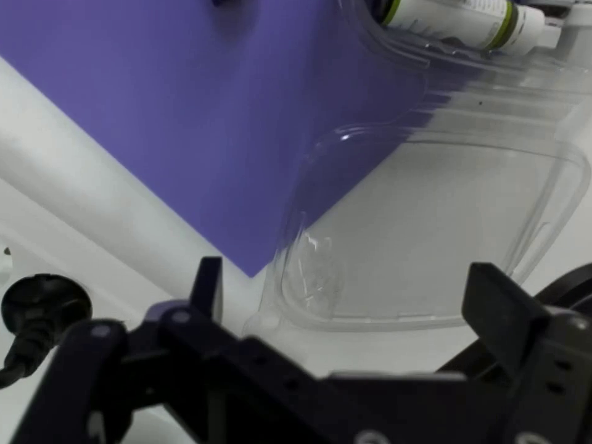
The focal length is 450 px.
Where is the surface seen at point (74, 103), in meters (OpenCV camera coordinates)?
(-0.106, -0.057, 0.210)

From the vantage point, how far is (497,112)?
0.908 feet

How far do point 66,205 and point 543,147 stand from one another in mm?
284

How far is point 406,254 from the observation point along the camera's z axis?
11.71 inches

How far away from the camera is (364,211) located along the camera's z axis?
276 millimetres

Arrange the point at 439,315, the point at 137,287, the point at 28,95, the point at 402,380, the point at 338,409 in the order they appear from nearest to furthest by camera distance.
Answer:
the point at 338,409, the point at 402,380, the point at 28,95, the point at 137,287, the point at 439,315

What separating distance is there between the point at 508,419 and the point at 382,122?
7.94 inches

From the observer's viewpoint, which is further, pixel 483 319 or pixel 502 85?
pixel 502 85

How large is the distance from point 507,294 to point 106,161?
0.618 feet

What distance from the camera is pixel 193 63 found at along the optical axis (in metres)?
0.218

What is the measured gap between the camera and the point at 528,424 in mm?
76

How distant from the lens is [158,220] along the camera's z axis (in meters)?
0.244

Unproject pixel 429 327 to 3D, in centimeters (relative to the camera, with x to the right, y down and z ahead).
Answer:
(9.3, 7.4, 32.6)

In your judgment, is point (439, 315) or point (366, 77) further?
point (439, 315)

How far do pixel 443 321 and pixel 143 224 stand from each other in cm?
21.6

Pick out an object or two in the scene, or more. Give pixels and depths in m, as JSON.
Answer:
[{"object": "lid", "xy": [438, 203], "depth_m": 0.289}]

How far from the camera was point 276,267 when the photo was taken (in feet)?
0.899

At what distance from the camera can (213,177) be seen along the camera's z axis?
9.54 inches
